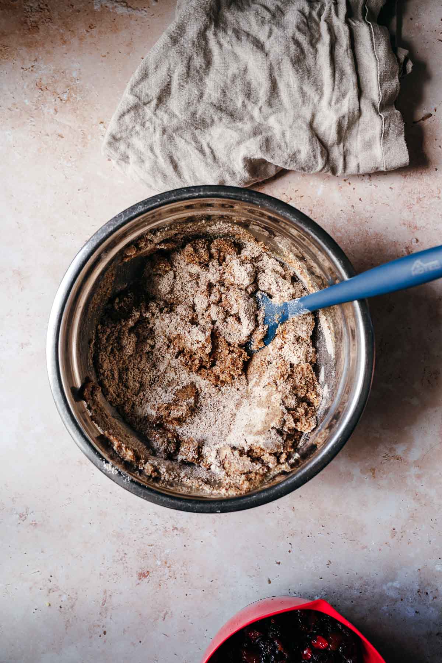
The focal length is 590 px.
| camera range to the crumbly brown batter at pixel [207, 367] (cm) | 49.6 |
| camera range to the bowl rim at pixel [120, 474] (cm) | 42.3 |
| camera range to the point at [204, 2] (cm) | 47.3 |
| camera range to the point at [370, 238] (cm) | 51.9 |
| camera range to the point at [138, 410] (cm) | 48.9 |
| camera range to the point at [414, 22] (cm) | 51.4 |
